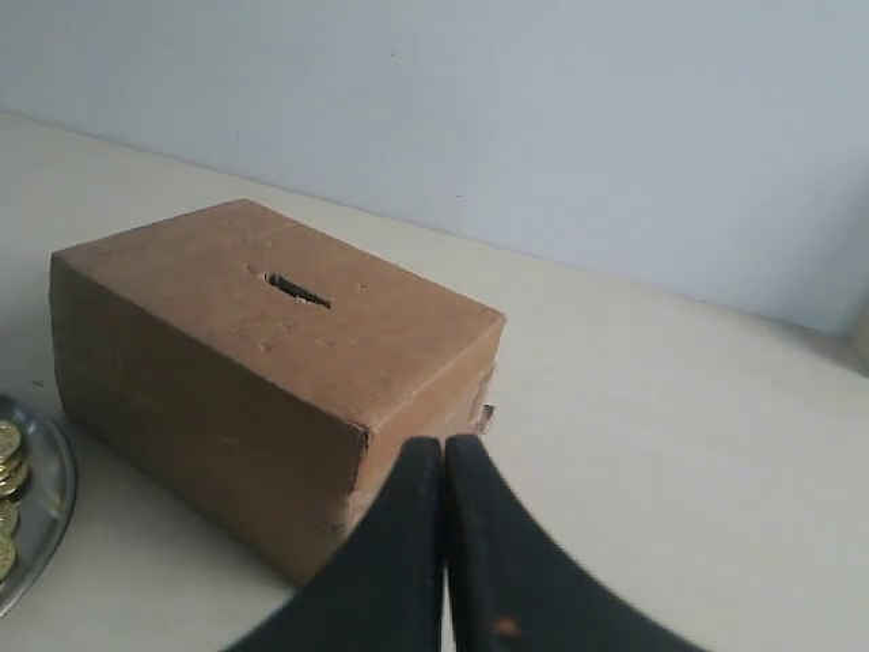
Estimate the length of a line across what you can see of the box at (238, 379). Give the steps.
Physical size: about 16.1 cm
Endpoints: (163, 484), (339, 241)
Size in the image = sqrt((339 - 163)^2 + (484 - 241)^2) = 300 px
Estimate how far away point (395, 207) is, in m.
0.726
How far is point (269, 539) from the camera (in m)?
0.310
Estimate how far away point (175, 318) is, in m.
0.301
